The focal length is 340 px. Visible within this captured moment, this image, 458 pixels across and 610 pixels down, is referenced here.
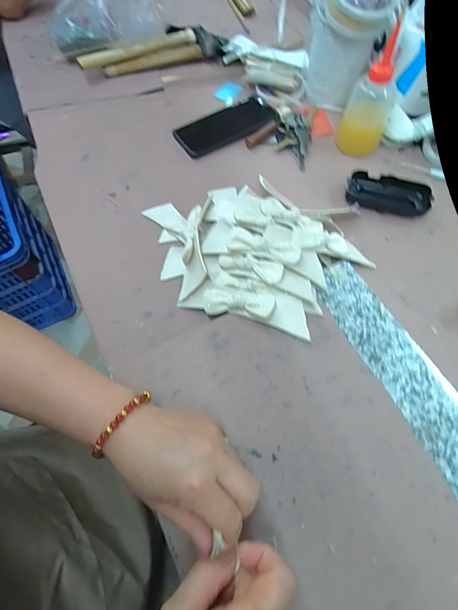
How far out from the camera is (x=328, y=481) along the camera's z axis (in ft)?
0.976

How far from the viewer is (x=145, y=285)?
0.418m

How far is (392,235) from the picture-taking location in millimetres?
451

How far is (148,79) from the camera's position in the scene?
1.976 ft

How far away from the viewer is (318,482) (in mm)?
297

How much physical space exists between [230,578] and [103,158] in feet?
1.773

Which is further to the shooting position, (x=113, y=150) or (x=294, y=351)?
(x=113, y=150)

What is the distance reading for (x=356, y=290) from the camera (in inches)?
15.28

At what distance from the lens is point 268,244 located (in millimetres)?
374

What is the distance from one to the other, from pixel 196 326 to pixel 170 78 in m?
0.493

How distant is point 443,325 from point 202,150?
16.25 inches

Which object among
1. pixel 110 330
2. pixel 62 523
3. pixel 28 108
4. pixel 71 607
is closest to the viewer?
pixel 71 607

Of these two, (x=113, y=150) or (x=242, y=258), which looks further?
(x=113, y=150)

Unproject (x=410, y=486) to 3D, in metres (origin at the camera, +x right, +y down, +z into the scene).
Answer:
(0.159, 0.159, 0.293)

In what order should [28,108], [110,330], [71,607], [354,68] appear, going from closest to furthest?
[71,607] → [110,330] → [354,68] → [28,108]

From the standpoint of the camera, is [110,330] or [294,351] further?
[110,330]

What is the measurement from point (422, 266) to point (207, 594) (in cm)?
41.3

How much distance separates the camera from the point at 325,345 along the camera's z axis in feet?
1.156

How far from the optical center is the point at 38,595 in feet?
0.824

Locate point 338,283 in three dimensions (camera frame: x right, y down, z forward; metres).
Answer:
(0.128, -0.026, 0.392)

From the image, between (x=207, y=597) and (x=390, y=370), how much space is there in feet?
0.825

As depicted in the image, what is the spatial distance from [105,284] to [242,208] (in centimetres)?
19.3

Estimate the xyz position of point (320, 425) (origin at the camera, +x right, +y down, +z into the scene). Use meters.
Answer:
(0.087, 0.114, 0.318)
